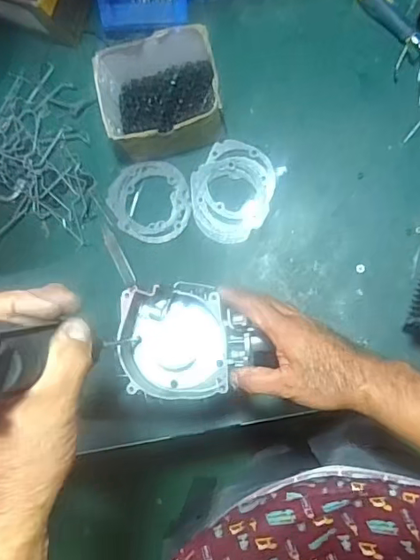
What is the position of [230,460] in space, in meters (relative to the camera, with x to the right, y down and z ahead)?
(0.052, 0.464, 1.270)

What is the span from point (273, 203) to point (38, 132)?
345 mm

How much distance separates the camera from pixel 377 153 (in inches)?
27.26

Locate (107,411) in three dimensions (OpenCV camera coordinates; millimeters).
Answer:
(-148, 192, 729)

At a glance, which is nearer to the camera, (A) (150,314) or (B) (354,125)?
(A) (150,314)

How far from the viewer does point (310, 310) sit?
0.695 m

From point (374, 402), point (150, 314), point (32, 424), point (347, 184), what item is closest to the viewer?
point (32, 424)

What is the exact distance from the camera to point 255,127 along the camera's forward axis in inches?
28.57

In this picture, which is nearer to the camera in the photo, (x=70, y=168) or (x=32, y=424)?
(x=32, y=424)

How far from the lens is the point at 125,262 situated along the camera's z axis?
28.98 inches

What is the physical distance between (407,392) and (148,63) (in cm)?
54.9

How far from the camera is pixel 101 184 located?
74.9 cm

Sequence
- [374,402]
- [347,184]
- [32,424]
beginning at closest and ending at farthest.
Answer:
[32,424]
[374,402]
[347,184]

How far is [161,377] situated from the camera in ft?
1.777

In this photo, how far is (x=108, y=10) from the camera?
0.706m

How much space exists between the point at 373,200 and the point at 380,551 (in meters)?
0.493

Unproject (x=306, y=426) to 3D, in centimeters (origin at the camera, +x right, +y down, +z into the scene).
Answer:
(24.9, 37.9, 127.6)

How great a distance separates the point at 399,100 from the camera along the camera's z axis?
2.282ft

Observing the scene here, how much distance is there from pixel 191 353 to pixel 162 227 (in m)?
0.249

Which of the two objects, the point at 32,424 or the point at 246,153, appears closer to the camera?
the point at 32,424

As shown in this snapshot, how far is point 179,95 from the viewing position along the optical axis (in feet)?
2.368

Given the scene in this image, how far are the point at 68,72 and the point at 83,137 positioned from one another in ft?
0.310

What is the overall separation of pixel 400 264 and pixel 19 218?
53.3cm
